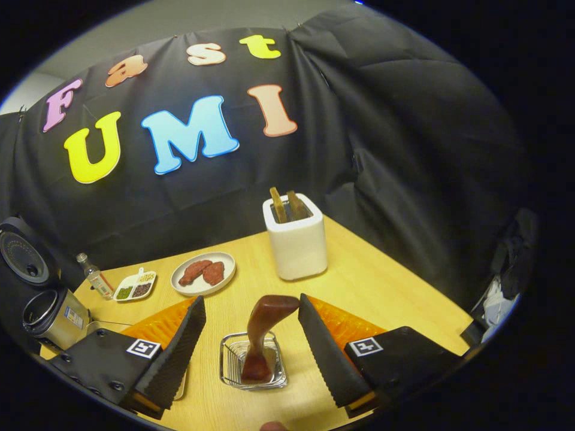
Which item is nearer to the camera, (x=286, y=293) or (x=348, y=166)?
(x=286, y=293)

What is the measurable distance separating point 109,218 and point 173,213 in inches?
12.58

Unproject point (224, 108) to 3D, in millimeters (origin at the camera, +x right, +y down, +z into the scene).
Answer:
(-251, -545, 701)

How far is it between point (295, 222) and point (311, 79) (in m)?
0.951

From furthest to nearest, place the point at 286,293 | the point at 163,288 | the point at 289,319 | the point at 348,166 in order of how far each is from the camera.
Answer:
the point at 348,166 > the point at 163,288 > the point at 286,293 > the point at 289,319

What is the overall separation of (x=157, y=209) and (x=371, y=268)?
0.802m

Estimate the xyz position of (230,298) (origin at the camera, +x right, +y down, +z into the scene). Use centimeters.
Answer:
(-12.6, 22.1, 39.9)

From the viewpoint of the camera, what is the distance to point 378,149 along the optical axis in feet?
2.440

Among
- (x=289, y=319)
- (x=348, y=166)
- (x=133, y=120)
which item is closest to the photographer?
(x=289, y=319)

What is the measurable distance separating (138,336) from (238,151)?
819mm

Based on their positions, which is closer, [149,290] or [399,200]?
[149,290]

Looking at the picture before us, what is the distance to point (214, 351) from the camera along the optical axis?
0.241m

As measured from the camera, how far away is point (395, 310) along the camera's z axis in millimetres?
268

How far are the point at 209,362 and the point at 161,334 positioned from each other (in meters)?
0.267

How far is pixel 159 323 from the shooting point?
77 mm

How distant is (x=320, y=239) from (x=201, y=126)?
2.308ft

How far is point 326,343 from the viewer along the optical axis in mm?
80

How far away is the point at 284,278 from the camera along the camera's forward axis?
16.84 inches

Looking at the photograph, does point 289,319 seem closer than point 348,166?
Yes

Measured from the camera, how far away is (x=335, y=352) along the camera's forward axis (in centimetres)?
6.8

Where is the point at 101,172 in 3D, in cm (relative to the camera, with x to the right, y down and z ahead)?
(-77.8, -22.4, 51.0)

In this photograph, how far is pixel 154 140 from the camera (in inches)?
23.79

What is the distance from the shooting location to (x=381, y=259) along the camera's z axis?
42.3 cm
